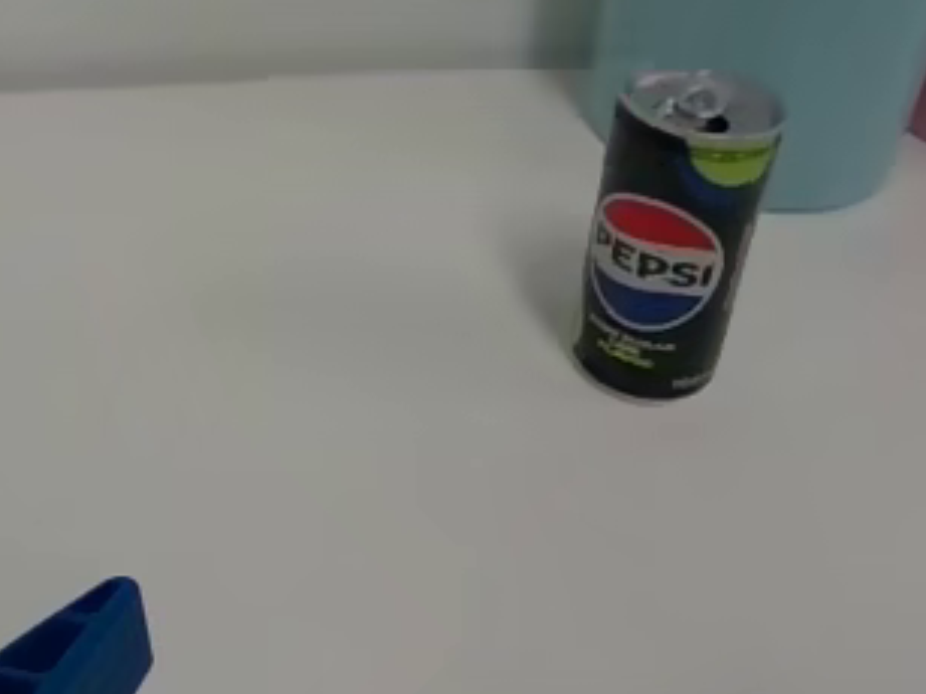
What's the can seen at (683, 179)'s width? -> About 0.049 m
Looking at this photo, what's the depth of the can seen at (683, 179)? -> About 0.348 m
